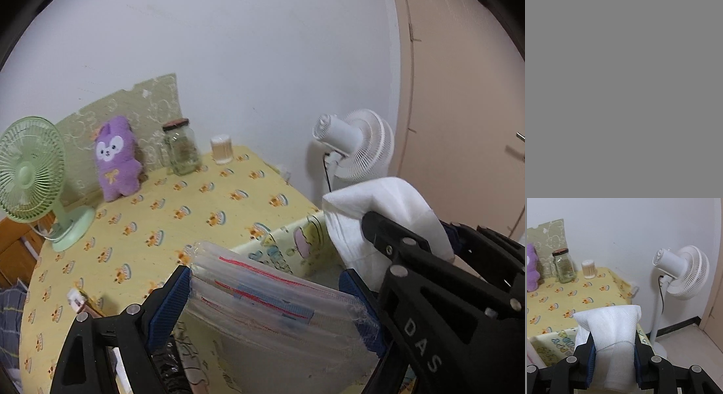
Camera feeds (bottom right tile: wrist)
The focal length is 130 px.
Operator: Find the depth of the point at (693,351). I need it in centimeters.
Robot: Around 99.8 cm.
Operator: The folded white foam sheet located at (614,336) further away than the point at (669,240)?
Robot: No.
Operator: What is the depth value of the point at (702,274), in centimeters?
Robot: Around 50.8 cm.
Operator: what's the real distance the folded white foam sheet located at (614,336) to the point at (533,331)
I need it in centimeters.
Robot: Around 31.7 cm.
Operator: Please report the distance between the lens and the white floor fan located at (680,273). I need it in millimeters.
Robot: Around 597 mm.
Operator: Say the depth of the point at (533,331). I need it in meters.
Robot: Around 0.295 m.
